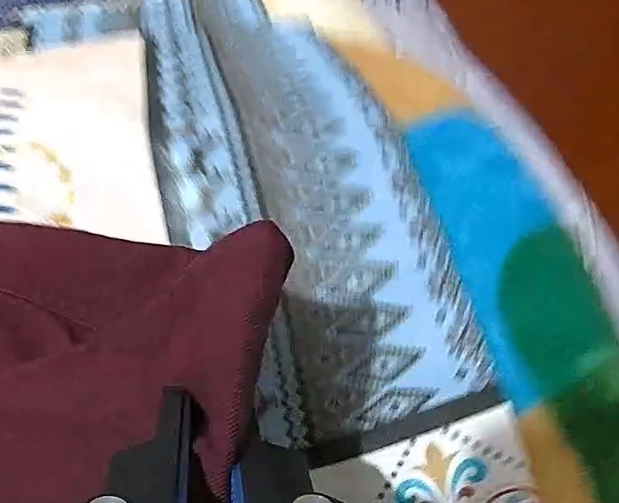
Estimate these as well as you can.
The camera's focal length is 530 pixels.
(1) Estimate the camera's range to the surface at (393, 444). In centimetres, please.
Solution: About 13.4 centimetres from the camera.
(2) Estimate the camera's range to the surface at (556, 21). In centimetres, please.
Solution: About 88.9 centimetres from the camera.
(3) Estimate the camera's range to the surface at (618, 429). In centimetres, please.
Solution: About 12.8 centimetres from the camera.
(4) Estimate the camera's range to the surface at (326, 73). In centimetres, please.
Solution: About 21.5 centimetres from the camera.
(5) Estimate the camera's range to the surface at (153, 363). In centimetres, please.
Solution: About 13.9 centimetres from the camera.
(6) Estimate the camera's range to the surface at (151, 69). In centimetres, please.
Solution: About 22.5 centimetres from the camera.
